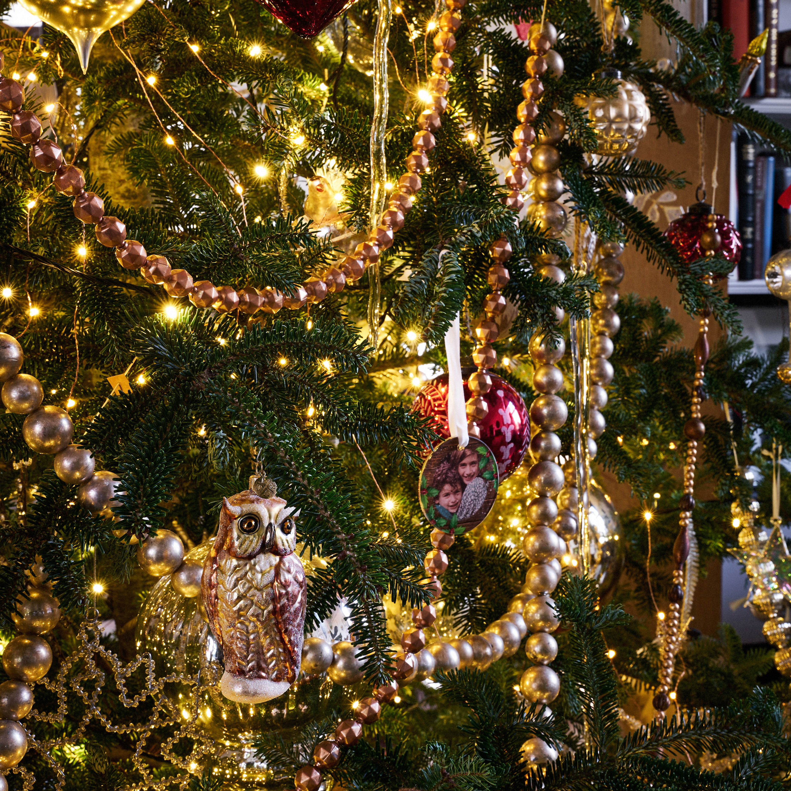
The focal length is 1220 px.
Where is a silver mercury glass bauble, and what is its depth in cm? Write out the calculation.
Position in the image: (619, 117)
Edges: (618, 71), (619, 156)
Span in the image = √((619 - 618)² + (156 - 71)²) = 85 px
Real span ≈ 6.6 cm
Depth = focal length · real span / span in the image = 1220 · 6.6 / 85 = 94.7 cm
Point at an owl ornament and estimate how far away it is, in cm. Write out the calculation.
Position in the image: (256, 594)
Edges: (253, 475), (258, 702)
Span in the image = √((258 - 253)² + (702 - 475)²) = 227 px
Real span ≈ 12.8 cm
Depth = focal length · real span / span in the image = 1220 · 12.8 / 227 = 68.8 cm
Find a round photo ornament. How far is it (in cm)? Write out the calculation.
Position in the image: (459, 485)
Edges: (446, 532), (471, 437)
Span in the image = √((471 - 446)² + (532 - 437)²) = 98 px
Real span ≈ 6.6 cm
Depth = focal length · real span / span in the image = 1220 · 6.6 / 98 = 82.2 cm
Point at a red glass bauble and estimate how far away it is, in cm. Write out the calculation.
Position in the image: (492, 426)
Edges: (422, 388), (529, 441)
Span in the image = √((529 - 422)² + (441 - 388)²) = 119 px
Real span ≈ 8.6 cm
Depth = focal length · real span / span in the image = 1220 · 8.6 / 119 = 88.2 cm
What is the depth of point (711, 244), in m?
1.079
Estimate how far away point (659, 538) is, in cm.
135.6
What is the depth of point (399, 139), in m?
0.891
